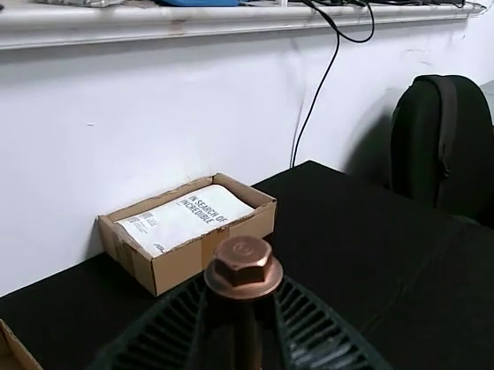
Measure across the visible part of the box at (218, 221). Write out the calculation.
Physical size ≈ 19.7 cm
Opposite edges: (115, 260), (276, 200)
Size in the image = √((276 - 115)² + (260 - 200)²) = 172 px
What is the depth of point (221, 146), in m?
0.552
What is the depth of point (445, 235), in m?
0.565
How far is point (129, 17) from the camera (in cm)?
35.5
